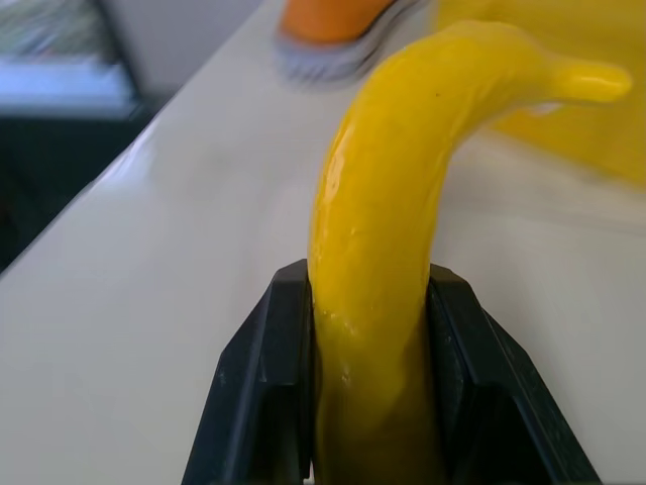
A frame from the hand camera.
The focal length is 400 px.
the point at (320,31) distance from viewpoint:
0.267 m
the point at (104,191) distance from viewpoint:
0.206 m
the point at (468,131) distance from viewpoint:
0.081 m
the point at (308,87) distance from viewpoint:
0.266 m
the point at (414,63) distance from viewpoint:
0.080 m
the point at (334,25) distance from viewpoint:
0.261 m
